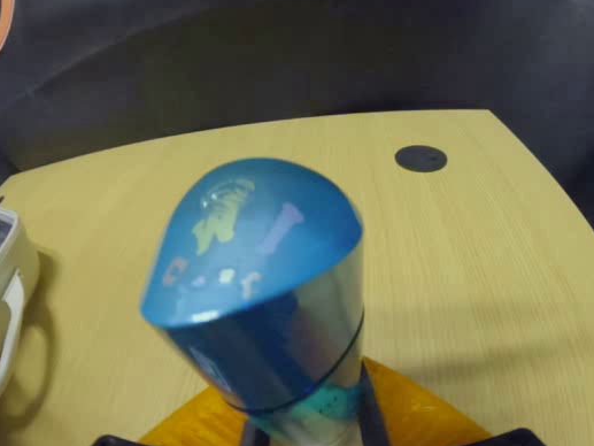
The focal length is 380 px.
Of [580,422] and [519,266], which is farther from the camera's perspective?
[519,266]

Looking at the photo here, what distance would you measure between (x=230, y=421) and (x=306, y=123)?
0.49 meters

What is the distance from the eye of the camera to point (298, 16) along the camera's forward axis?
1.502 feet

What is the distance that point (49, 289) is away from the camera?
317 millimetres

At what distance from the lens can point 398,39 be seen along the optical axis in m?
0.47

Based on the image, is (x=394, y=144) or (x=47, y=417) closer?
(x=47, y=417)

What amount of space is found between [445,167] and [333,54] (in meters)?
0.26

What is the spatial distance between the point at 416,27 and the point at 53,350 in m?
0.61

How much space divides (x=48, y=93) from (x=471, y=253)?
73.9cm

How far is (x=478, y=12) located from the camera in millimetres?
425

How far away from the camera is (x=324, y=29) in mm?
471

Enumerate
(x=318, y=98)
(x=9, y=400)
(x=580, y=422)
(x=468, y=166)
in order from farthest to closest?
(x=318, y=98) > (x=468, y=166) > (x=9, y=400) > (x=580, y=422)

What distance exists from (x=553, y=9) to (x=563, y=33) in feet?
0.17

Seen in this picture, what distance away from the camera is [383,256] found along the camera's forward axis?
29.5 centimetres

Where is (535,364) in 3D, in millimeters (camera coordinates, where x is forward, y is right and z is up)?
(190, 153, -101)

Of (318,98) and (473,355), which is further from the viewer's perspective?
(318,98)

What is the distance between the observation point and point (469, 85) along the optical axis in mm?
512

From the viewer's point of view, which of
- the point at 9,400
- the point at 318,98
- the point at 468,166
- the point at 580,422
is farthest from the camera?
the point at 318,98

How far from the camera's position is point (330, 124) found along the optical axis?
517mm

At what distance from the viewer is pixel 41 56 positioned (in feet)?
1.68

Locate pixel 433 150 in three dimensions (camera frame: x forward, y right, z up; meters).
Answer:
(0.422, 0.162, 0.100)

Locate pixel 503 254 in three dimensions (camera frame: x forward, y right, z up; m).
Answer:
(0.273, 0.167, -0.027)

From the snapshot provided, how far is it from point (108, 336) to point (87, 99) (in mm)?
527
